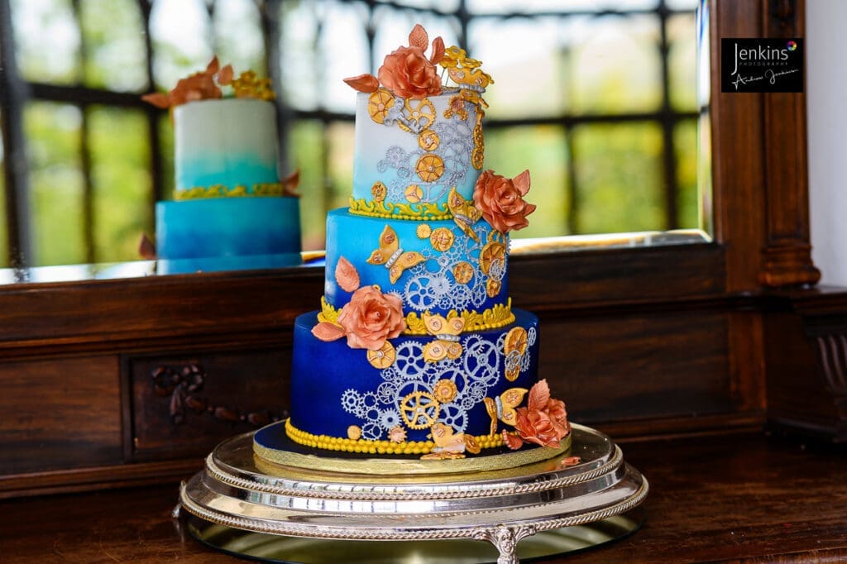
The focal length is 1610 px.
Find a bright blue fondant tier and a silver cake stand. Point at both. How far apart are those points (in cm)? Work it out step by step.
Bright blue fondant tier: pixel (398, 385), depth ≈ 170.2 cm
Silver cake stand: pixel (413, 506), depth ≈ 163.2 cm
Offset in the image plane ≈ 11.9 cm
Depth offset = 170.2 - 163.2 = 7.0 cm
Distance = sqrt(offset in the image plane^2 + depth offset^2) = sqrt(11.9^2 + 7.0^2) = 13.8 cm
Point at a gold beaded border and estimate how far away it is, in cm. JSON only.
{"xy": [375, 445], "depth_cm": 170.7}
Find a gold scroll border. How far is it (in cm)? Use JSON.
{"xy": [418, 322], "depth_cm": 171.1}
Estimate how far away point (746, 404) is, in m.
2.305
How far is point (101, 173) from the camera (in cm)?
210.1
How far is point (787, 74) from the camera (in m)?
2.289
